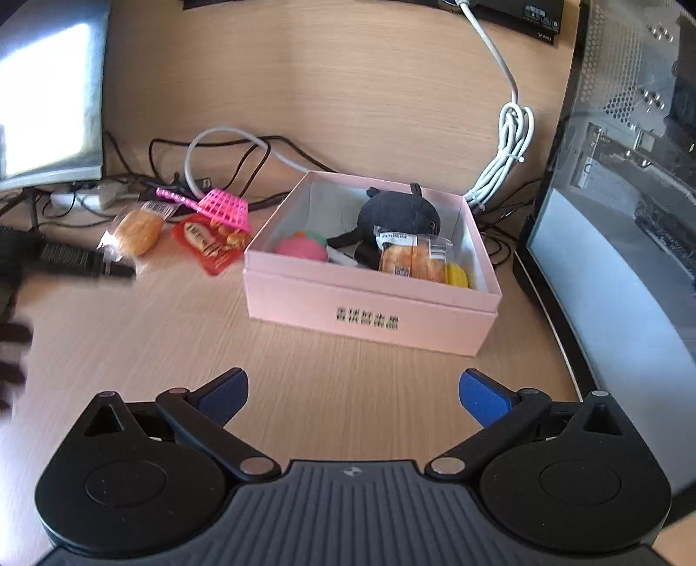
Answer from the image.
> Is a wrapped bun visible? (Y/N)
Y
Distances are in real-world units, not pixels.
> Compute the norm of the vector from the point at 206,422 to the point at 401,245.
around 9.6 inches
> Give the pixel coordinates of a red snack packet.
209,244
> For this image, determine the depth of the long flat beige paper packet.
no long flat beige paper packet in view
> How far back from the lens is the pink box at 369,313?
around 9.7 inches
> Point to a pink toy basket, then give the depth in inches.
224,208, 13.1 inches
